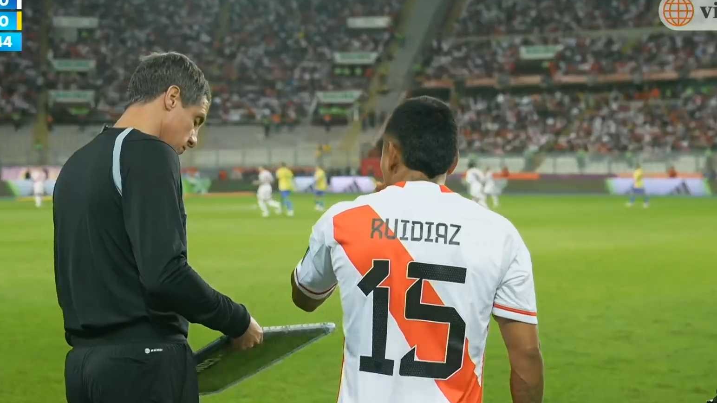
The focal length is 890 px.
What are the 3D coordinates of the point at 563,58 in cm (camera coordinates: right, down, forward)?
(1221, -849, 5299)

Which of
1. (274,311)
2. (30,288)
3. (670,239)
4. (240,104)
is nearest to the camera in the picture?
(274,311)

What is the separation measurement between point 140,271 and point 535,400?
1.39 metres

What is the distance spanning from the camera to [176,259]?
3031 millimetres

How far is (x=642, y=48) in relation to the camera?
2001 inches

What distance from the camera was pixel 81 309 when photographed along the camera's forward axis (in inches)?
126

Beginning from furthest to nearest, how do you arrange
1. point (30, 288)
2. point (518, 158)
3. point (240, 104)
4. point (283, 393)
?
point (240, 104)
point (518, 158)
point (30, 288)
point (283, 393)

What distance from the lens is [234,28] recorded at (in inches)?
2328

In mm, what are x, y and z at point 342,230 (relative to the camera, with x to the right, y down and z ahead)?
(-51, 94, 2832)

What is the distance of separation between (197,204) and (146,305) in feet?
108

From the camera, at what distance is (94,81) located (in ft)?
177

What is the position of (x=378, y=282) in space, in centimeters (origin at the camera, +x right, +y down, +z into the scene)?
(6, 26, 279)

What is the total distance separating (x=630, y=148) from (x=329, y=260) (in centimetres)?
4588

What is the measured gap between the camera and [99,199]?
3.13 m

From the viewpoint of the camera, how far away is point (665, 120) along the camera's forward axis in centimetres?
4760

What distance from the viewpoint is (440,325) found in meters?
2.77

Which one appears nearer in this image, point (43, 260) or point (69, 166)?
point (69, 166)

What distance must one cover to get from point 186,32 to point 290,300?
48.5 meters

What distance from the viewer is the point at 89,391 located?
3.21 meters

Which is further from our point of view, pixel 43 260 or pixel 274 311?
pixel 43 260

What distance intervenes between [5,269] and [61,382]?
8.59 metres

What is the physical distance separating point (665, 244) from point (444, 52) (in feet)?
129

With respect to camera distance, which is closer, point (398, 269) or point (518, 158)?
point (398, 269)
